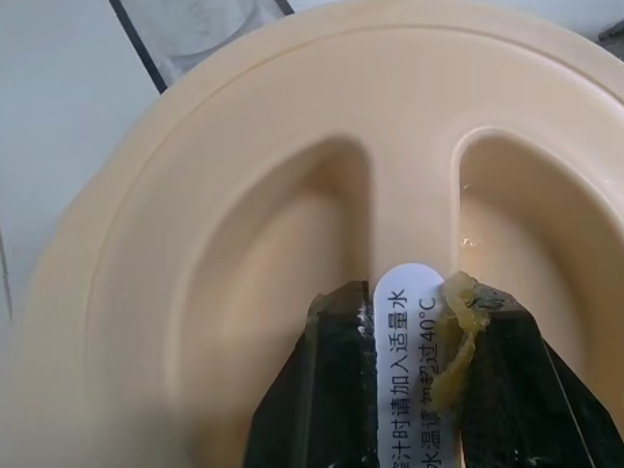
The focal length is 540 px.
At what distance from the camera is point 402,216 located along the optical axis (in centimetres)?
9.8

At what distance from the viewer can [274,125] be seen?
0.107 m

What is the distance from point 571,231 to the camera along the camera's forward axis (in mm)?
107

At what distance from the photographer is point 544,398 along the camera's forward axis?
0.212ft

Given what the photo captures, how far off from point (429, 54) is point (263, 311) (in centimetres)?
6.3

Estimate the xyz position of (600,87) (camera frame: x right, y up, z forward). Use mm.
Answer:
(60, 31, 107)

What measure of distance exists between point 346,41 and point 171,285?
60mm

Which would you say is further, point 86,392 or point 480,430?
point 86,392

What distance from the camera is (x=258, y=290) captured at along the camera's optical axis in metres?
0.114

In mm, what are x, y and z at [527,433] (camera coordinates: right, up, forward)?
(26, -24, 61)

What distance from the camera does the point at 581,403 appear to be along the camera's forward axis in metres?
0.065

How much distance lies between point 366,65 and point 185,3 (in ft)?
0.747

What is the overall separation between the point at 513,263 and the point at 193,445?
0.075 metres

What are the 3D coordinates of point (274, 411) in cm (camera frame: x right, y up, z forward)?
(-0.5, -2.3, 6.8)

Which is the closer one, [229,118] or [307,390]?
[307,390]

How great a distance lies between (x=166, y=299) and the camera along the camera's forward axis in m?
0.102

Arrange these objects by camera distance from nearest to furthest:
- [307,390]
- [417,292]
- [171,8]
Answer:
1. [307,390]
2. [417,292]
3. [171,8]

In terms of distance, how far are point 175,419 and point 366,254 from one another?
4.6cm

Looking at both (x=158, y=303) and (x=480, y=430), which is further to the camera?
(x=158, y=303)

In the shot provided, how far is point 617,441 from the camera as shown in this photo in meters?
0.060

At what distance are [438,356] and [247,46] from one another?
0.237ft

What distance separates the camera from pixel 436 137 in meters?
0.102

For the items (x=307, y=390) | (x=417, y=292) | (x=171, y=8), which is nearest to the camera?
(x=307, y=390)
